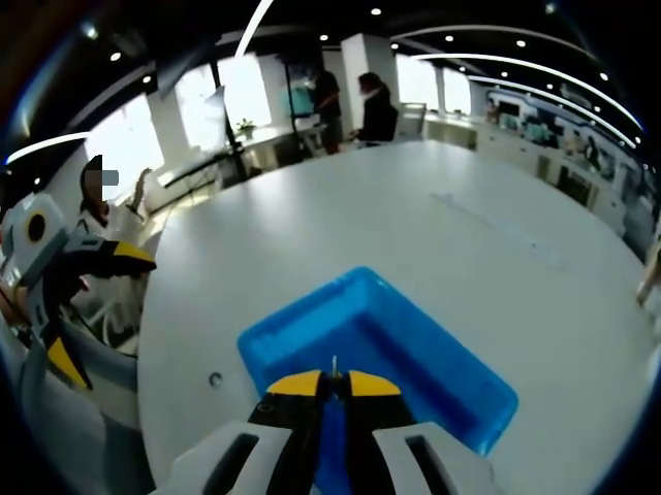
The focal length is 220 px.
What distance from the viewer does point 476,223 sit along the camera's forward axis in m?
0.316

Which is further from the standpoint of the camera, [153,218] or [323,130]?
[153,218]

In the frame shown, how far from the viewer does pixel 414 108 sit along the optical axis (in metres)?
1.216

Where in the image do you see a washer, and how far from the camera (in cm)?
(215, 377), 17.3 cm

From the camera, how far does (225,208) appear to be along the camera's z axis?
0.485m

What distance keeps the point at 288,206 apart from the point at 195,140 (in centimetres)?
388.8

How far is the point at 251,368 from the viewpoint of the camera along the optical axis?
0.424ft

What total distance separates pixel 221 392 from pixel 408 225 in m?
0.333

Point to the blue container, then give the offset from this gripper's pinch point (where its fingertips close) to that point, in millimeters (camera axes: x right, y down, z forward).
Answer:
(306,310), offset (-25, -25, 44)

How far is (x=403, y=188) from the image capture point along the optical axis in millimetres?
441

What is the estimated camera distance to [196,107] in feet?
8.132

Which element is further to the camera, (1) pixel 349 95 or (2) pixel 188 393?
(1) pixel 349 95

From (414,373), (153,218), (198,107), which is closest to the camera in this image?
(414,373)

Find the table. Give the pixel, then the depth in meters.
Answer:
(341, 206), 0.398 meters

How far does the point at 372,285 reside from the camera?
18.2 centimetres

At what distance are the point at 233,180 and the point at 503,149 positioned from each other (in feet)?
9.106

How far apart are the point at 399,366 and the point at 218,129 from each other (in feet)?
2.700

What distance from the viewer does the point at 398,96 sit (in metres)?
3.094

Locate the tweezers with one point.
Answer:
(333, 364)

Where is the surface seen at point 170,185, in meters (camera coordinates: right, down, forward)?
(-0.497, -0.245, 0.507)

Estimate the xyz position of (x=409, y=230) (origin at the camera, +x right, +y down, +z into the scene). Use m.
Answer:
(0.116, -0.052, 0.317)
